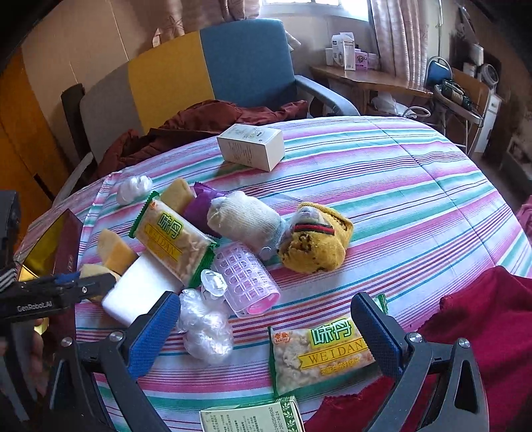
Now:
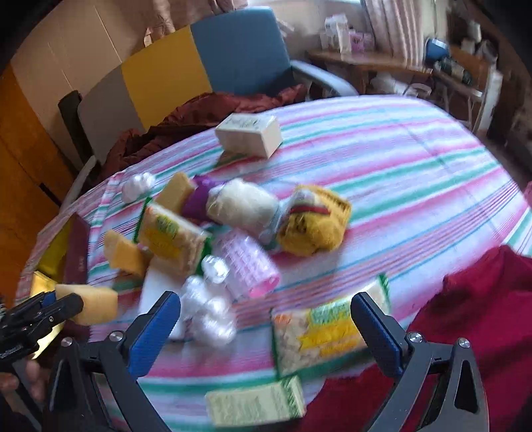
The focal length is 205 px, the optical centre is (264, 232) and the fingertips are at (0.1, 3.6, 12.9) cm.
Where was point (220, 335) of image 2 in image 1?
[217, 351]
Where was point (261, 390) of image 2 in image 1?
[258, 409]
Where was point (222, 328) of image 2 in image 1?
[218, 344]
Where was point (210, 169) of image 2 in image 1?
[210, 178]
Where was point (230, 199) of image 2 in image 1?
[233, 210]
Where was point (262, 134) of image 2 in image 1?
[266, 146]
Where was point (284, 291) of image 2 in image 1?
[283, 309]
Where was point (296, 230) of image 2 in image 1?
[299, 248]
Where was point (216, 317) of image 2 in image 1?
[213, 332]
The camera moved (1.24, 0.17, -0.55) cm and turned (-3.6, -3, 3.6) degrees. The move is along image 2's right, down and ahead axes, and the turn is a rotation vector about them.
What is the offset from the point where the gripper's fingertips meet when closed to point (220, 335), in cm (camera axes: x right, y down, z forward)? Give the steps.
In image 1: (217, 351)
Lens distortion: significant, but it mostly cancels in the depth
Corrected for the turn = (217, 351) rotated by (3.6, 3, -3.6) degrees = (236, 336)
Disparity in x = 236 - 220 = 16 px
Pixels from centre = 236 - 264 = -28 px
Depth = (focal length * move right - pixels from centre * move ahead) / disparity = (205 * 1.24 - (-28) * (-0.55)) / 16 = (254.2 - 15.4) / 16 = 238.8 / 16 = 14.9 cm
Right of the camera ≈ -3.6 cm
Down from the camera ≈ 8.4 cm
Offset = (right, down, depth) - fingertips = (-3.6, 8.4, 14.9) - (0.1, 3.6, 12.9) = (-3.7, 4.8, 2.0) cm
Between the fingers? no
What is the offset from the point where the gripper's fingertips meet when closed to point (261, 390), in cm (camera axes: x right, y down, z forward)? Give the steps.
In image 1: (258, 409)
Lens distortion: too large to triangulate
Depth ≈ 11.5 cm
Right of the camera ≈ -0.3 cm
Down from the camera ≈ 11.4 cm
Offset = (right, down, depth) - fingertips = (-0.3, 11.4, 11.5) - (0.1, 3.6, 12.9) = (-0.4, 7.8, -1.4) cm
Between the fingers? no
